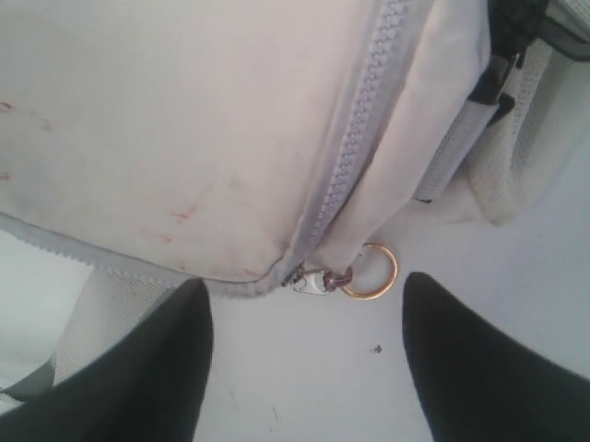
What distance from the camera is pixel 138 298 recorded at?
0.234m

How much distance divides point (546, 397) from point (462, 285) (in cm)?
15.9

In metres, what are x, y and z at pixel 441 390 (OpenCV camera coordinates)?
(0.030, 0.039, 0.094)

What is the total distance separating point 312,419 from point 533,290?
0.414 feet

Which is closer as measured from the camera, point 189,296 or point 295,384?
point 189,296

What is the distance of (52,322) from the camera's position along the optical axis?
0.243 metres

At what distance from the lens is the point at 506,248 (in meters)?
0.212

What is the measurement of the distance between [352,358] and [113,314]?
12.5cm

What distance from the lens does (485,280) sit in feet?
0.705

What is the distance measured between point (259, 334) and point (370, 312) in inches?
2.24

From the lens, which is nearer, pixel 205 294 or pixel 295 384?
pixel 205 294

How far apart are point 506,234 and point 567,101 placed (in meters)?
0.063

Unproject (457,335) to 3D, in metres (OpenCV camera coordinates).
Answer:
(0.031, 0.025, 0.085)

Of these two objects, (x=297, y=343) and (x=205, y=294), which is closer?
(x=205, y=294)

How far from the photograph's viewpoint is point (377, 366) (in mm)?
227

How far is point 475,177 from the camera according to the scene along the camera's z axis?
0.659 ft

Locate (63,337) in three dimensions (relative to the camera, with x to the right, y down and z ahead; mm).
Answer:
(-123, 73, 244)

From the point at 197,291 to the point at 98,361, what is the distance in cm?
3.1

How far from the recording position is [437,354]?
3.72 inches

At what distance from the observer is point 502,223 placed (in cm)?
21.0

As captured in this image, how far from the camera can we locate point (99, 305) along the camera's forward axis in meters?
0.238
